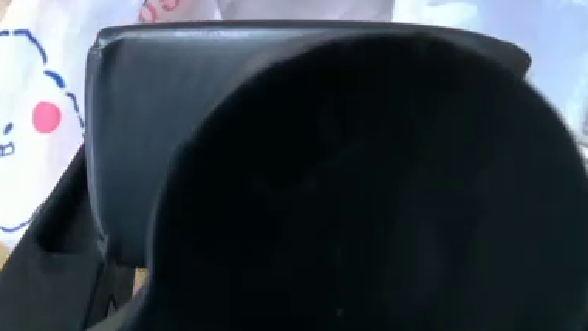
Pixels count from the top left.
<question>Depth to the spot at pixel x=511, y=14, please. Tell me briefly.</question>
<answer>Looks like 13.5 cm.</answer>
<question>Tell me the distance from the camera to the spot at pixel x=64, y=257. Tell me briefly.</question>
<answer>About 8.8 cm from the camera.</answer>
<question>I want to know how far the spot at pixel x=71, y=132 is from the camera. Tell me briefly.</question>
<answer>Around 17.0 cm.</answer>
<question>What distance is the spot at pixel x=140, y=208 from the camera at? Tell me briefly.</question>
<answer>Roughly 7.9 cm.</answer>
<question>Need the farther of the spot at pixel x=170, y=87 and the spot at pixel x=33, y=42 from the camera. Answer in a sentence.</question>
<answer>That's the spot at pixel x=33, y=42.</answer>
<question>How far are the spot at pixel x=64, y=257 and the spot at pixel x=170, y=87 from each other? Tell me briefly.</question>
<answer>Best guess: 3.9 cm.</answer>
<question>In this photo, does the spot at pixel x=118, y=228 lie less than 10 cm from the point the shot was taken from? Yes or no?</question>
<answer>yes</answer>
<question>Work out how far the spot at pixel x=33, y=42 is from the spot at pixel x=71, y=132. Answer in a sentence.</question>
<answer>That's roughly 3.4 cm.</answer>
